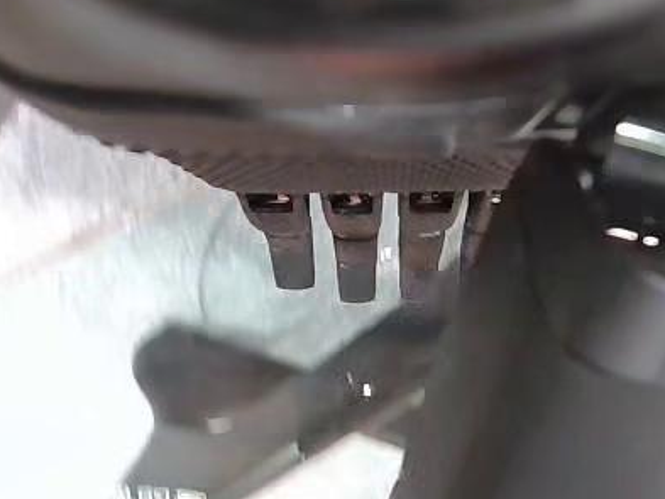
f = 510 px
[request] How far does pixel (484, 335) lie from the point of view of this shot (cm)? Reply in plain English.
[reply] Looking through the camera, pixel (484, 335) is about 6.8cm away.
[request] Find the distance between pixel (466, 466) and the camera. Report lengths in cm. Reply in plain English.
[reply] The scene depth at pixel (466, 466) is 7.1cm.
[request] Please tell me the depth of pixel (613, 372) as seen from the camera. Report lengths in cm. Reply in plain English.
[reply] The camera is separated from pixel (613, 372) by 5.2cm.
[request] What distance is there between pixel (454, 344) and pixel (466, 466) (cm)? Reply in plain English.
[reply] Taking depth into account, pixel (454, 344) and pixel (466, 466) are 1.8cm apart.
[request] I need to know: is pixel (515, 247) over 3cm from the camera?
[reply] Yep
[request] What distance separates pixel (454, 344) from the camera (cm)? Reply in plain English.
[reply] Along the camera's viewing axis, pixel (454, 344) is 7.7cm out.
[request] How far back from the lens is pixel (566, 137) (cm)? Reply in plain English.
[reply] The estimated depth of pixel (566, 137) from the camera is 6.1cm.
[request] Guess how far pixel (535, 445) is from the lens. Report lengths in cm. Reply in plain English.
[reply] The distance between the lens and pixel (535, 445) is 6.2cm.
